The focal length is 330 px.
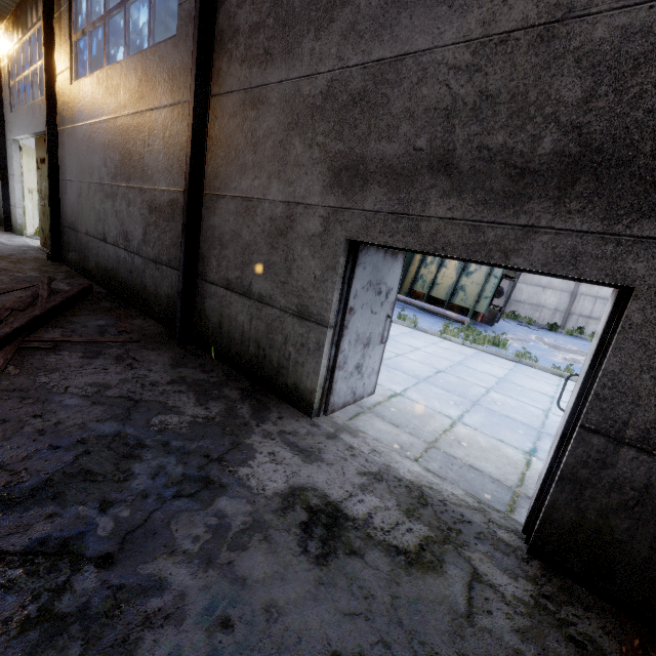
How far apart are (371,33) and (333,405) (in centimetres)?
398

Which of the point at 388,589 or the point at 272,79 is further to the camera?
the point at 272,79

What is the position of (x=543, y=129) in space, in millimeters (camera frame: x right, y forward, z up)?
(1547, 2352, 1422)

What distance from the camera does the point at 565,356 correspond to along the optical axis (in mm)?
10719

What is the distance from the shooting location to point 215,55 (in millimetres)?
4617

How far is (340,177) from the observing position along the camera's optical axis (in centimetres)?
348

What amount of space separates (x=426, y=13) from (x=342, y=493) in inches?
166

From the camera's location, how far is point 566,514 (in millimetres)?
2477

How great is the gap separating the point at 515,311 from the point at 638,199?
17.2 meters

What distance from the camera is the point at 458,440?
14.4 feet

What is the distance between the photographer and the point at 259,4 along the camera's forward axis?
399cm

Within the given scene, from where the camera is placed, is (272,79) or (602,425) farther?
(272,79)

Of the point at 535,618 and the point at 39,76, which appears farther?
the point at 39,76

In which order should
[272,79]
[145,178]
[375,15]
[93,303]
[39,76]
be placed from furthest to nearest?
[39,76]
[93,303]
[145,178]
[272,79]
[375,15]

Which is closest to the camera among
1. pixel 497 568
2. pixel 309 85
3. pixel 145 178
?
pixel 497 568

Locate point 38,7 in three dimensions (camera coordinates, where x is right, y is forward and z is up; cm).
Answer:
(-844, 956, 934)

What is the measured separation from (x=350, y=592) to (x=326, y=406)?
218cm

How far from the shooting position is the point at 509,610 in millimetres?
2195

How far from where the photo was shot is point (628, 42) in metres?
2.04

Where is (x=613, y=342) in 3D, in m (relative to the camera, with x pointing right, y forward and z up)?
(1.94, 2.23, -0.10)

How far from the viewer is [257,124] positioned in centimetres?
421

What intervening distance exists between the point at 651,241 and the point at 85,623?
394 cm

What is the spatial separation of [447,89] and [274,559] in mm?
3855
